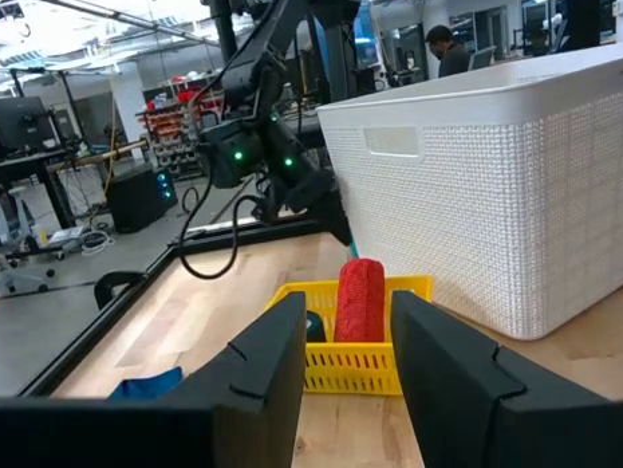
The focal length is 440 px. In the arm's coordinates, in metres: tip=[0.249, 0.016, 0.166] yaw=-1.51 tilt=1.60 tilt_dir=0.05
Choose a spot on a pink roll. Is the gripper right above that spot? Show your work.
Pink roll: at (363, 301)
Spot straight below the gripper: below the picture
Gap right in the picture: about 0.009 m
Gap up in the picture: about 0.234 m
Picture right, in the arm's axes = (cos(yaw), sin(yaw)) = (cos(-1.51), sin(-1.51)) = (0.061, -0.998)
Picture up, in the arm's axes = (-sin(yaw), cos(yaw)) = (0.998, 0.061)
Move = gap right * picture right + gap up * picture up = 0.009 * (0.061, -0.998) + 0.234 * (0.998, 0.061) = (0.234, 0.005) m
Target = tip + move = (0.249, 0.016) + (0.234, 0.005) = (0.483, 0.021) m
Distance to move = sqrt(0.234^2 + 0.005^2) = 0.234 m
Lined up (within 0.02 m)? 0.234 >= 0.02, so no
